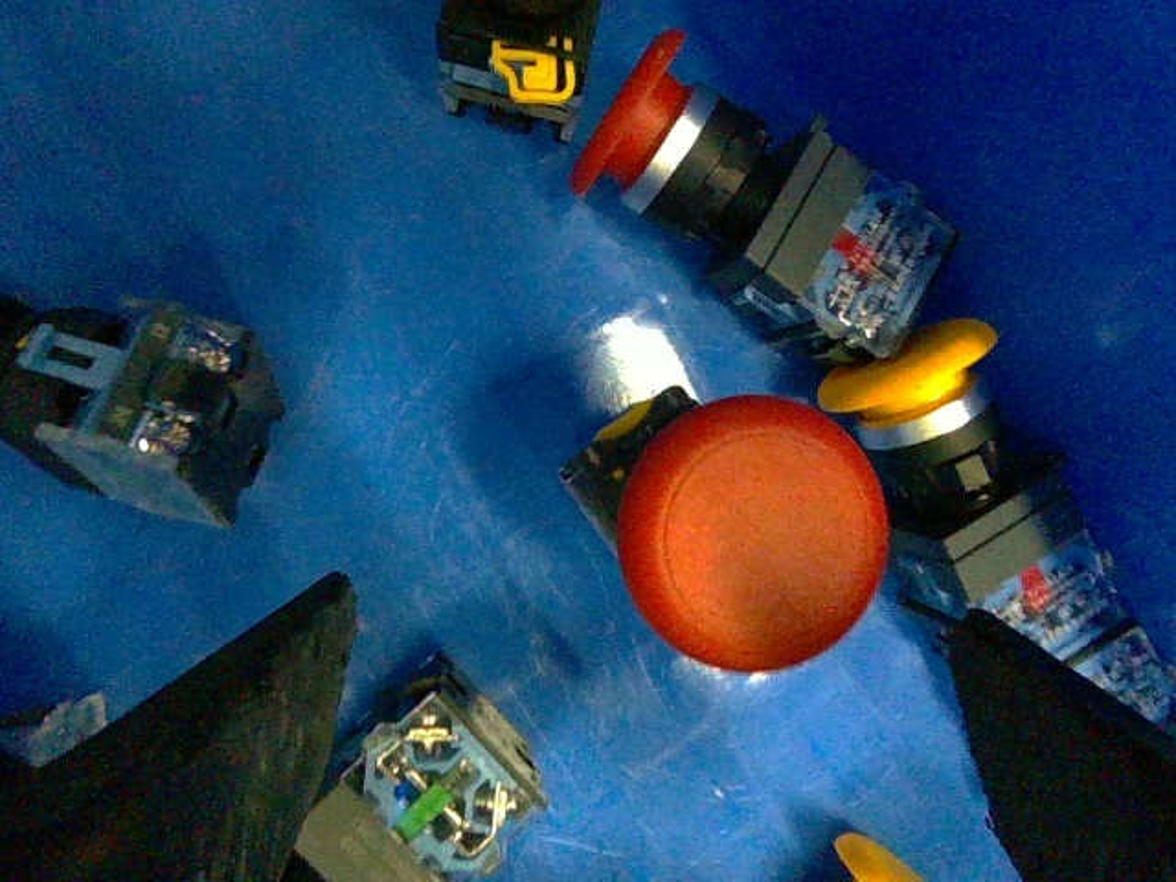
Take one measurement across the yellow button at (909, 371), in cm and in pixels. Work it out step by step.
Physical size ~ 1.2 cm
Edge pixels: (900, 351), (925, 404)
Size in pixels = sqrt((925 - 900)**2 + (404 - 351)**2) = 59 px
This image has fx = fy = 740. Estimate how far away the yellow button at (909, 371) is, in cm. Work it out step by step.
Depth = focal length * physical size / size in pixels = 740 * 1.2 / 59 = 15.1 cm
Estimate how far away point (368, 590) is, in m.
0.155
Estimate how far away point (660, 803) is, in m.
0.164
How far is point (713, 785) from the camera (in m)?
0.166
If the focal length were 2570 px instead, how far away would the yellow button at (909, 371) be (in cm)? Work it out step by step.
Depth = focal length * physical size / size in pixels = 2570 * 1.2 / 59 = 52.3 cm
